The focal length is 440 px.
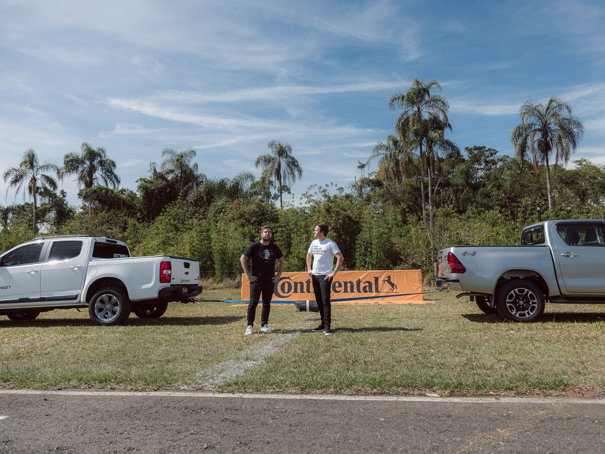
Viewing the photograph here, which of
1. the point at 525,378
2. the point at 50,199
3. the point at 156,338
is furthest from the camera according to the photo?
the point at 50,199

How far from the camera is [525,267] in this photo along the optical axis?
837 centimetres

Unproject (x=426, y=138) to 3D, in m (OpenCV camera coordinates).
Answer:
(9.99, -7.15, 35.27)

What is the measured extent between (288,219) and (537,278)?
1432cm

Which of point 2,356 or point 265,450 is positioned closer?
point 265,450

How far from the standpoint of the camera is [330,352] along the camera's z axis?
19.6 feet

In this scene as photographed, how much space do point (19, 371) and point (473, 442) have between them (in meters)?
5.13

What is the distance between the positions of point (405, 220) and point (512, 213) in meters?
10.2

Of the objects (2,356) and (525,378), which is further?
(2,356)

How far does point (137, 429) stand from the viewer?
3.57 metres

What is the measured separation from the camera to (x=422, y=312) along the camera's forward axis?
1036cm

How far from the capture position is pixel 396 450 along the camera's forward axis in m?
3.05

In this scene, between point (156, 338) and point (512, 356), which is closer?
point (512, 356)

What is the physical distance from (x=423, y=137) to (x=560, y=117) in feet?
31.6

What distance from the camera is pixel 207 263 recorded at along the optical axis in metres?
21.7

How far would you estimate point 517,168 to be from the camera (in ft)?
142

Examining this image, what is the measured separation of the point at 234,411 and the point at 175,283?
6.14 m

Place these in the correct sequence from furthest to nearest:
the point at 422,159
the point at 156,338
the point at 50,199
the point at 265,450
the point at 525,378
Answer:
the point at 50,199, the point at 422,159, the point at 156,338, the point at 525,378, the point at 265,450

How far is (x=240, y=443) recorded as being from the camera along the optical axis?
3.26m

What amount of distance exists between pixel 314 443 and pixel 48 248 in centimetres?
903

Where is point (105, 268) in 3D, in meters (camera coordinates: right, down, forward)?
(-4.24, 0.90, 9.64)

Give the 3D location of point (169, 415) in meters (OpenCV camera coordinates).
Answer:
(-1.15, 1.63, 3.85)

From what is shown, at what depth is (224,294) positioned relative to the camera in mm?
17120
